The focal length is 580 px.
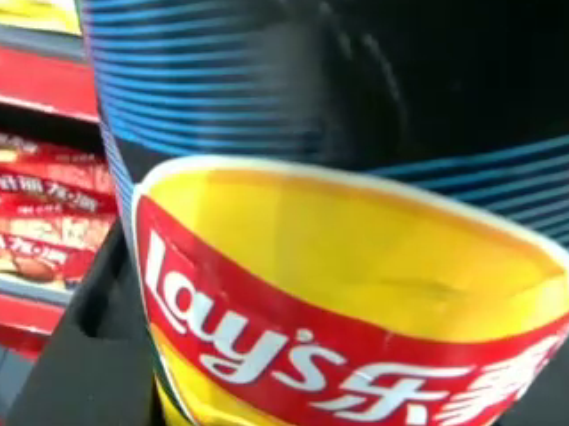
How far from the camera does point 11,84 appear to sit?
1.374 ft

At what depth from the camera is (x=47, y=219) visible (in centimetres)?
65.0

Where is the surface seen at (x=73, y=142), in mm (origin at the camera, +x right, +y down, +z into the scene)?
(-271, -91, 723)

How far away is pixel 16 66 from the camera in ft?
1.355

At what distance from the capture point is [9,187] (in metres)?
0.657

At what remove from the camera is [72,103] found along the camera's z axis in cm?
42.4

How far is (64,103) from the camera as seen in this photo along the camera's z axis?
1.391 ft

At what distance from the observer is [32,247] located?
2.164 feet

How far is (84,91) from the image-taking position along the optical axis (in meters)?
0.420

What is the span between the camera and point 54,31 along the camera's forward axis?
0.422 m
